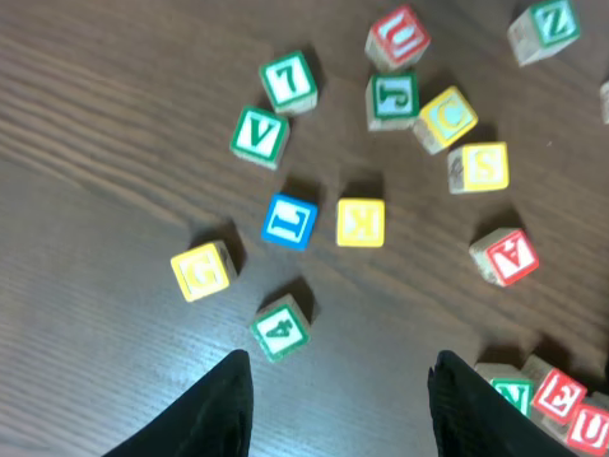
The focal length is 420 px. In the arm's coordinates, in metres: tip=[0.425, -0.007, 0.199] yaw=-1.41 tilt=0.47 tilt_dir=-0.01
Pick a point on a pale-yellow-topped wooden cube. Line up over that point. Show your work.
Pale-yellow-topped wooden cube: at (203, 265)
Where the gripper would land: (312, 277)
Offset right in the picture: about -0.070 m
Offset up in the picture: about 0.011 m
Picture right, in the arm's axes = (cos(yaw), sin(yaw)) = (cos(-1.41), sin(-1.41)) = (0.160, -0.987)
Picture up, in the arm's axes = (-sin(yaw), cos(yaw)) = (0.987, 0.160)
Move = offset right * picture right + offset up * picture up = -0.070 * (0.160, -0.987) + 0.011 * (0.987, 0.160) = (0.000, 0.071) m
New position = tip + move = (0.425, -0.007) + (0.000, 0.071) = (0.425, 0.064) m
Length of the move = sqrt(0.000^2 + 0.071^2) = 0.071 m
Lined up before the move (within 0.02 m)? 0.071 >= 0.02, so no
